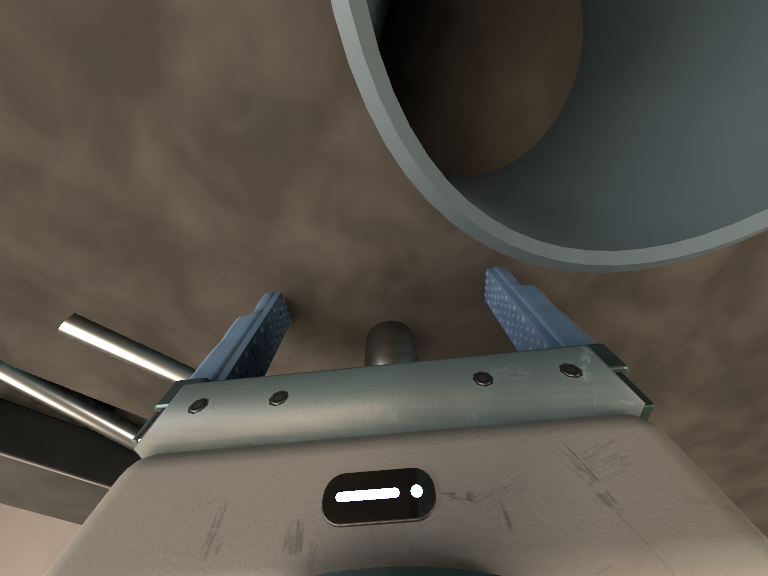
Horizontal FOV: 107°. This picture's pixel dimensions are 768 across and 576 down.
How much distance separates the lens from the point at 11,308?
15.7 centimetres

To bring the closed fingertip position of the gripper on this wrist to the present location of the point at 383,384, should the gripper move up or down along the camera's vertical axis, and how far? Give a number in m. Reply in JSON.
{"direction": "down", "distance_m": 0.023}

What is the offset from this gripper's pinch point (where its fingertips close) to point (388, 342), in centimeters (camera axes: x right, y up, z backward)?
(0.2, -2.7, 1.7)

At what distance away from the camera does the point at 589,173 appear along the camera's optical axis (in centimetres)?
8.2

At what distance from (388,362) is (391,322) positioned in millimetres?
29

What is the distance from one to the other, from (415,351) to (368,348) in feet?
0.083

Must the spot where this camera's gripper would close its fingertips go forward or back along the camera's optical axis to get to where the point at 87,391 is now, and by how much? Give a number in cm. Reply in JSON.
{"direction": "forward", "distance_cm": 2.4}

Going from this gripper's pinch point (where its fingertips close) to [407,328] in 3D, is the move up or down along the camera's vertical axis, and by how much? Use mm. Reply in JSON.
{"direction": "down", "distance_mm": 22}

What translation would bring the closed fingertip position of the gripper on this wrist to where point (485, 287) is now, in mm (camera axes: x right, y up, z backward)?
(55, 1, 10)

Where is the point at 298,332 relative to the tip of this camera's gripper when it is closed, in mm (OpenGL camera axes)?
(-51, -25, -4)

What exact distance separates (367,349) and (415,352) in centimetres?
2.6

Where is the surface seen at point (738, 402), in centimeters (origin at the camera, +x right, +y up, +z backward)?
(25.1, -8.1, -20.0)

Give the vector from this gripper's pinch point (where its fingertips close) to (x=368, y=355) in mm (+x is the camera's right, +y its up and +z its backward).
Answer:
(-8, -34, 16)

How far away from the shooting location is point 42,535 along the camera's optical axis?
1.011 metres

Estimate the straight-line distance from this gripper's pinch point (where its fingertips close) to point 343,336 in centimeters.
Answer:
3.7

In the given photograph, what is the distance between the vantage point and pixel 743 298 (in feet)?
0.526

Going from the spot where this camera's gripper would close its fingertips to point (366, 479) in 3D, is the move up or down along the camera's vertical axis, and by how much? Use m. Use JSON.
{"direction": "down", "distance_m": 0.033}

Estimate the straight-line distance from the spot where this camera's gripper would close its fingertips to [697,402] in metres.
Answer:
0.237

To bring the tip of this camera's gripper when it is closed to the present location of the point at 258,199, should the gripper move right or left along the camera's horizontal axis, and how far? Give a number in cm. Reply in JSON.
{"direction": "left", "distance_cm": 5.9}

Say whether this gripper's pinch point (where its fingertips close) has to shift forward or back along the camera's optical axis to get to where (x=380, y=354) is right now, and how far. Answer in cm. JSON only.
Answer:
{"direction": "back", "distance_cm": 2.1}
